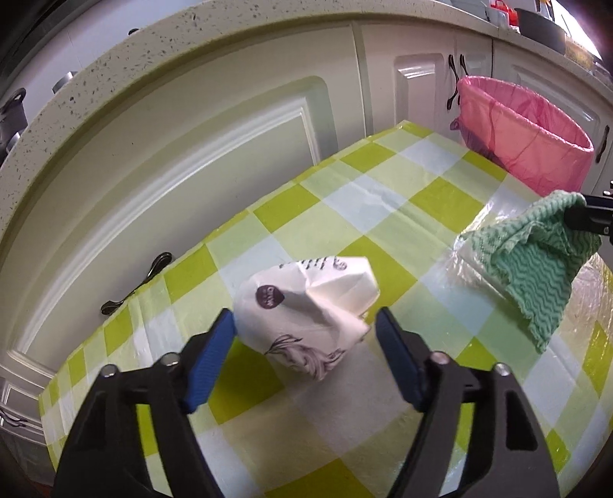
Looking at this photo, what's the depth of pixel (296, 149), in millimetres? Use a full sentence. Along the camera's viewing axis, pixel (296, 149) is 253mm out.
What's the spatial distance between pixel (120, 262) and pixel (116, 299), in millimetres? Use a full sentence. The distance from pixel (120, 262) to pixel (116, 299) is 58mm.
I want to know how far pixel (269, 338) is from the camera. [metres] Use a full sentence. The distance between the lens and pixel (269, 338) is 0.108m.
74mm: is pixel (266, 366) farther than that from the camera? yes
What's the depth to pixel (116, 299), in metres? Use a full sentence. In camera coordinates, pixel (116, 299) has a depth of 0.217m.
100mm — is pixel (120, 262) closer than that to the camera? no
